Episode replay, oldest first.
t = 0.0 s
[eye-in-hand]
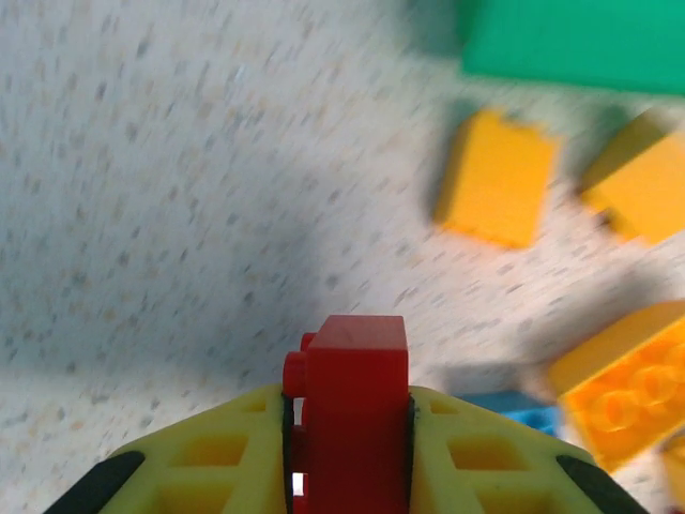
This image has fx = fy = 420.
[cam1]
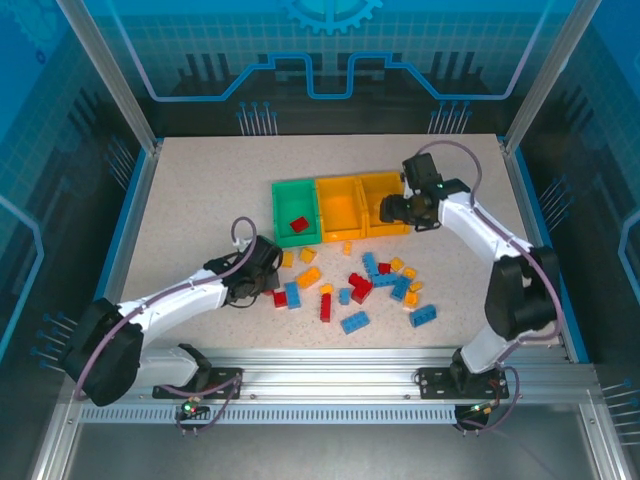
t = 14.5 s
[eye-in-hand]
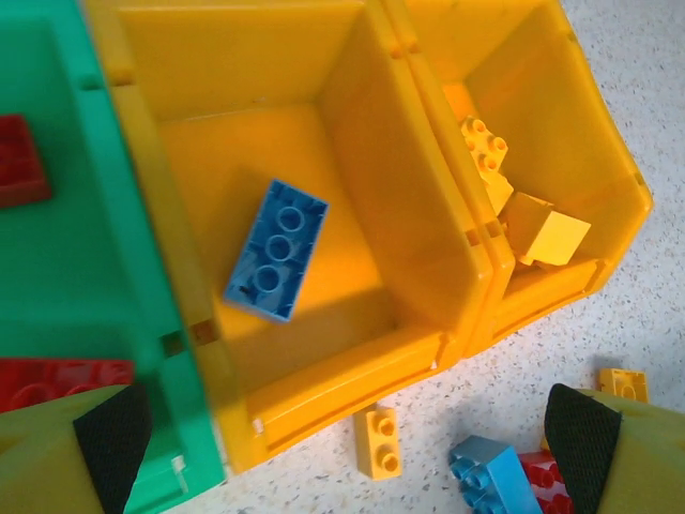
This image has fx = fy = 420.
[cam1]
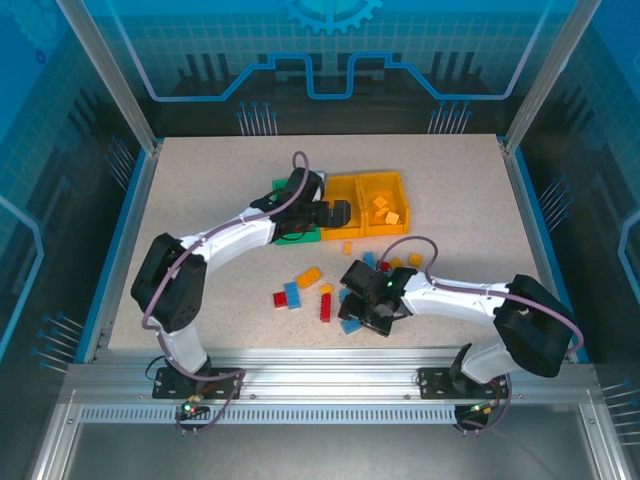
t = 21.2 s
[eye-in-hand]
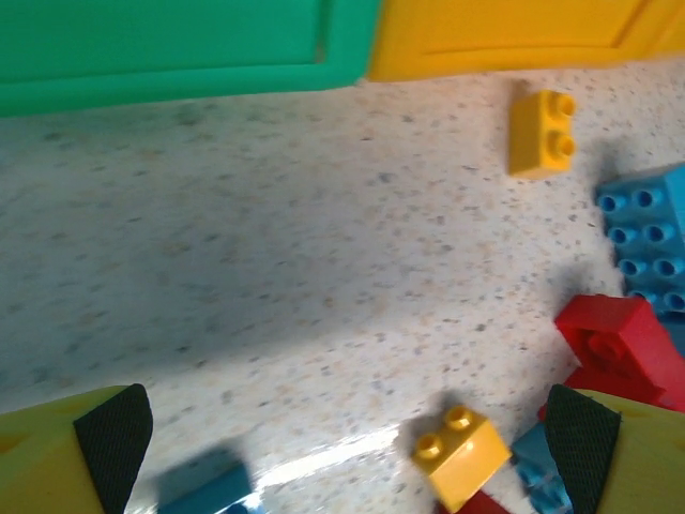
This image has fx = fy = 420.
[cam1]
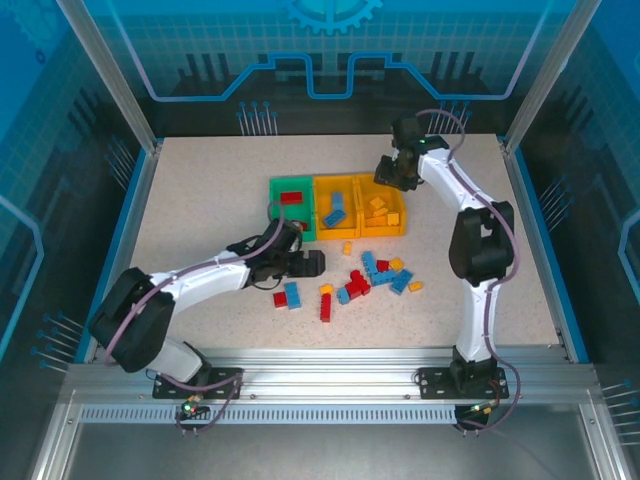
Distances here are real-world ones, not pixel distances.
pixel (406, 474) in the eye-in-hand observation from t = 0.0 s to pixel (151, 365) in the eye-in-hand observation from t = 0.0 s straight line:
90 millimeters.
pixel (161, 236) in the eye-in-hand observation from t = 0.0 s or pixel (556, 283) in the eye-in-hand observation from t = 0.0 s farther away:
Pixel (556, 283) in the eye-in-hand observation from t = 0.0 s.
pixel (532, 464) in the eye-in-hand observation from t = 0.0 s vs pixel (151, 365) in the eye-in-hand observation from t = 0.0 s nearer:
Pixel (532, 464) in the eye-in-hand observation from t = 0.0 s.
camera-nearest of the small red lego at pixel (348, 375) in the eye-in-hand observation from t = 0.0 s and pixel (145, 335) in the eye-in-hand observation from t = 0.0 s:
The small red lego at pixel (348, 375) in the eye-in-hand observation from t = 0.0 s.
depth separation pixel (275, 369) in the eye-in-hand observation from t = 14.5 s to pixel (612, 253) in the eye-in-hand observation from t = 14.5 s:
36 millimeters.
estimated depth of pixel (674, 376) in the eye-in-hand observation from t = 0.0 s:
141 millimeters.
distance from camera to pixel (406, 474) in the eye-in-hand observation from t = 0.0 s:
79 millimeters.
